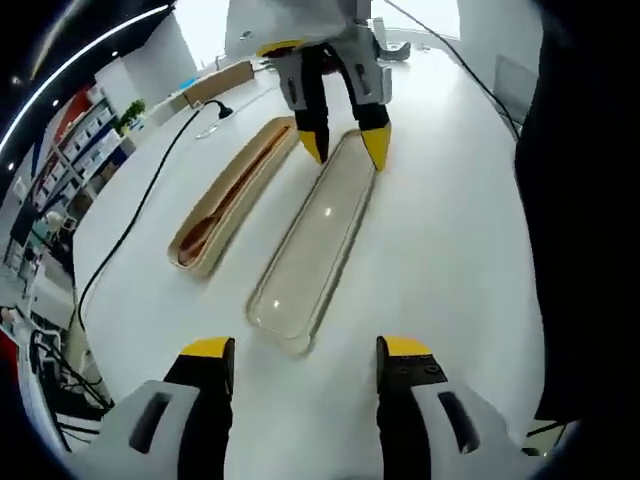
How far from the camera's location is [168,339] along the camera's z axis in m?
0.145

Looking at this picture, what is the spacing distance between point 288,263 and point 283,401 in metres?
0.103

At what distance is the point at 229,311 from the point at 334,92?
0.428 m

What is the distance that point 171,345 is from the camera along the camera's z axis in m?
0.141

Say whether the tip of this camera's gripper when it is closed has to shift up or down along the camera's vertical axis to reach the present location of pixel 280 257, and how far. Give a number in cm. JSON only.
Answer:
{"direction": "up", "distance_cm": 3.8}

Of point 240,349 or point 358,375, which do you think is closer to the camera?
point 358,375

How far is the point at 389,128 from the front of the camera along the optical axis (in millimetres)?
148

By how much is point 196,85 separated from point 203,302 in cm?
85.2

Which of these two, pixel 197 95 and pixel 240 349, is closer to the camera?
pixel 240 349

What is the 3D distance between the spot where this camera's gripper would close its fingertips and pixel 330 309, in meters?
0.020

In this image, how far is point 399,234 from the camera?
0.513ft

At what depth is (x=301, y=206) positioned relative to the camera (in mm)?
191

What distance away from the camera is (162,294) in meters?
0.172

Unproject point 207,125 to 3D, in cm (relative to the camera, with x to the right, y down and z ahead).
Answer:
(-25.6, -27.9, 40.9)

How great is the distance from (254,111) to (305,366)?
1.491ft

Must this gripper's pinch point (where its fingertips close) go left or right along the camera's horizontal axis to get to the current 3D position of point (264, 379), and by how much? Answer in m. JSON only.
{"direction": "left", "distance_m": 0.030}

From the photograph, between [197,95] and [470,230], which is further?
[197,95]

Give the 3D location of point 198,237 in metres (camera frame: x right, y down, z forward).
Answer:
(-0.106, -0.004, 0.176)

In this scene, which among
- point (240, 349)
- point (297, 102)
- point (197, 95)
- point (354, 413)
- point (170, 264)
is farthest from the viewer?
point (197, 95)

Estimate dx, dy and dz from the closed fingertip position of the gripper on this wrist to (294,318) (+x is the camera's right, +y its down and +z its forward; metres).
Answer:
(-0.010, 0.003, 0.014)

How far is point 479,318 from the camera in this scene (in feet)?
0.348

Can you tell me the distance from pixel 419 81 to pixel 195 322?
618 mm

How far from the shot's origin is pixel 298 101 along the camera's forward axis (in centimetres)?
16.4

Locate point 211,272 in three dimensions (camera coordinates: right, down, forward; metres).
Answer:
(-0.092, 0.028, 0.174)

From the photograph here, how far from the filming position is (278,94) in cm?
41.4

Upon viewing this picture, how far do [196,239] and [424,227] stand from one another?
19.9cm

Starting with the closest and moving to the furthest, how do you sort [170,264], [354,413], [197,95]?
1. [354,413]
2. [170,264]
3. [197,95]
